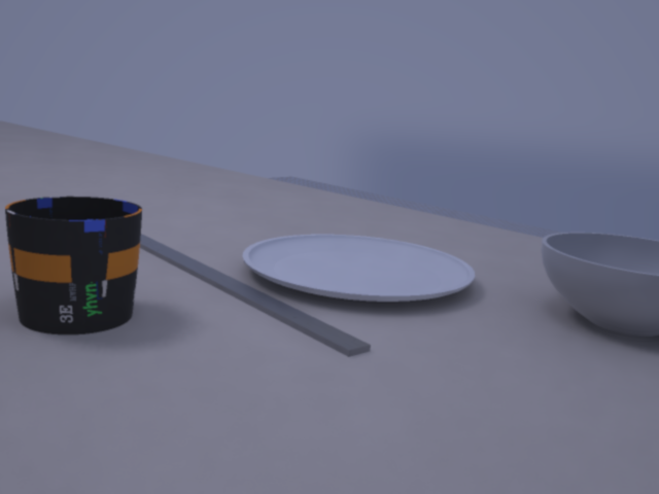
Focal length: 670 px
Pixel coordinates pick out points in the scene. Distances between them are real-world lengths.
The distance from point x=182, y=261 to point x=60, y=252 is 0.14m.
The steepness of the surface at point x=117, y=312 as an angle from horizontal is 84 deg.
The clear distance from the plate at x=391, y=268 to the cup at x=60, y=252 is 0.08m.
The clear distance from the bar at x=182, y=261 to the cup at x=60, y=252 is 0.06m.
